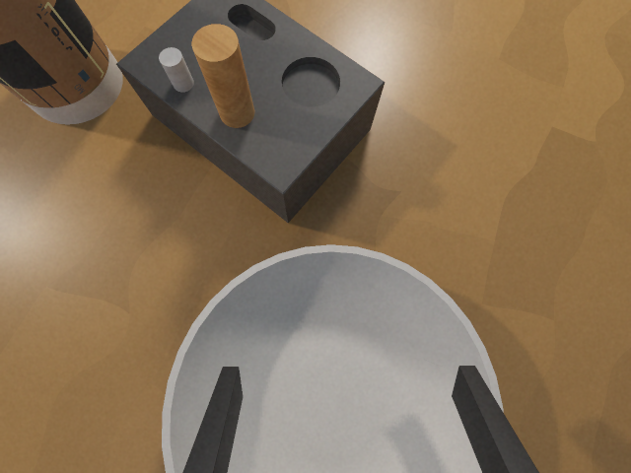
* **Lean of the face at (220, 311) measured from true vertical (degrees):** 24
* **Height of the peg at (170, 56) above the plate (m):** 0.016
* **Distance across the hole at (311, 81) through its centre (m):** 0.026
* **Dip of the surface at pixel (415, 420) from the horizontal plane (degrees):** 25
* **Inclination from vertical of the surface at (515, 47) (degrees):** 90
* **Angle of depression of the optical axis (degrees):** 75
